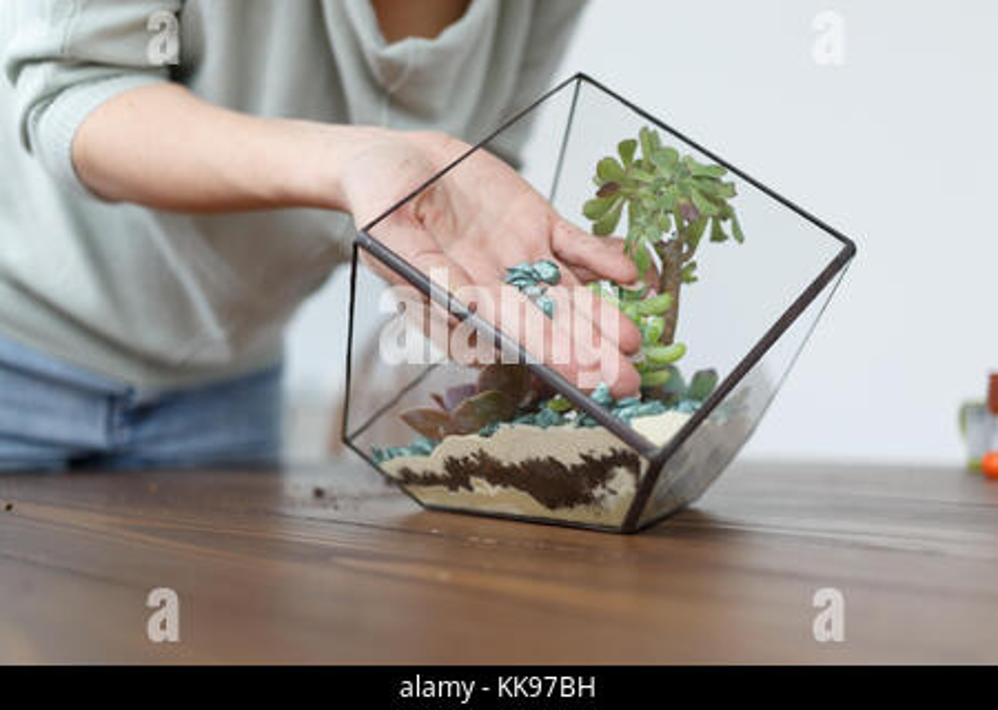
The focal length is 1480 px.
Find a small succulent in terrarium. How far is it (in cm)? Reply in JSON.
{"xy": [659, 236], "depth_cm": 63.4}
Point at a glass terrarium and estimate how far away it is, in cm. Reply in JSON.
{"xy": [677, 311], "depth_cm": 62.5}
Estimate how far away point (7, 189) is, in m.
0.93
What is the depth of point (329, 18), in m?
0.85
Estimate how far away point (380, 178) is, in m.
0.65
